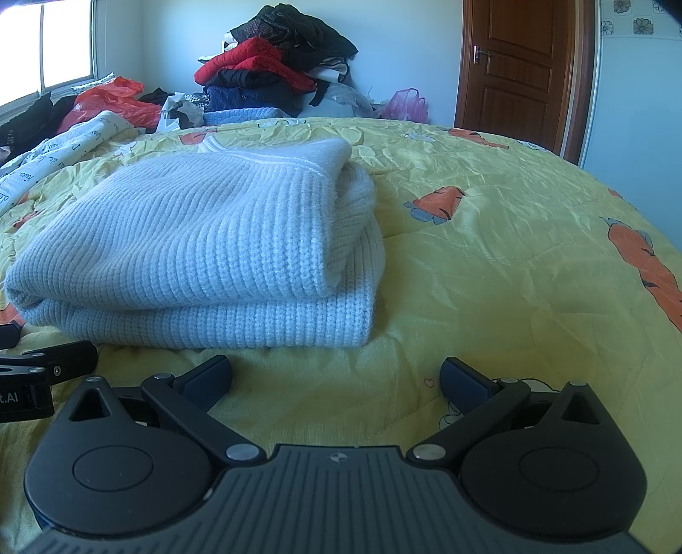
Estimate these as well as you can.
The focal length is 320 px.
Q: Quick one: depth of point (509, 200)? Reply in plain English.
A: I'd estimate 30.4 centimetres.
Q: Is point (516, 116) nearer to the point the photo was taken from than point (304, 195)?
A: no
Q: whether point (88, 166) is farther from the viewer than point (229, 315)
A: yes
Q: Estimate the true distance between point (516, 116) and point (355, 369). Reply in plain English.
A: My estimate is 242.6 centimetres.
